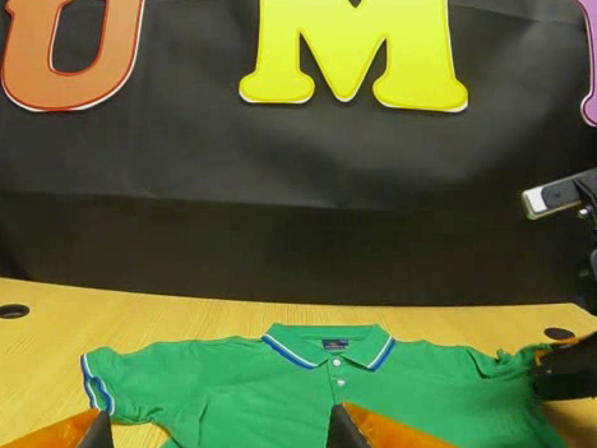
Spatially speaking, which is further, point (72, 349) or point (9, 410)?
point (72, 349)

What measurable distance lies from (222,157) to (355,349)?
36.1 cm

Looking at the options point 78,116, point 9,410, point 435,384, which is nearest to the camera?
point 9,410

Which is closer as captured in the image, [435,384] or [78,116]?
[435,384]

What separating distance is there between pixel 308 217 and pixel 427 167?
0.208 meters

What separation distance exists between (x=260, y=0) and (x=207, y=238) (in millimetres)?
444

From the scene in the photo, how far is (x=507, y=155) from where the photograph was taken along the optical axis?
61.6 centimetres

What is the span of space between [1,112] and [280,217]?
20.66 inches

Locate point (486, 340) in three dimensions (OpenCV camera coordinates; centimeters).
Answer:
(28.1, 18.7, 53.4)

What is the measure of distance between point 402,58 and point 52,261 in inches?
27.29

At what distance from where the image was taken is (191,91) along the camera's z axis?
58.1 cm

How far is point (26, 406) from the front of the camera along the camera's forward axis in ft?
0.864

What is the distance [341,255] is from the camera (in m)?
0.639

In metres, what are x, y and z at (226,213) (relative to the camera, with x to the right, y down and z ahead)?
(-0.108, -0.018, 0.609)

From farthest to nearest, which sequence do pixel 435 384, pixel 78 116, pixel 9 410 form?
pixel 78 116 > pixel 435 384 > pixel 9 410

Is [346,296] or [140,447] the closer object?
[140,447]

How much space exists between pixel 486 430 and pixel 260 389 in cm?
22.3

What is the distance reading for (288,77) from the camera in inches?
23.01

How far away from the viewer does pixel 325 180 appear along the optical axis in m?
0.608

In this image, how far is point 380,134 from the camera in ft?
1.979

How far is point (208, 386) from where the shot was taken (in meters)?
0.372

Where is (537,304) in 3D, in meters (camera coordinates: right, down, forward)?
(0.466, 0.169, 0.678)

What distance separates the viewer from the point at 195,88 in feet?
1.909
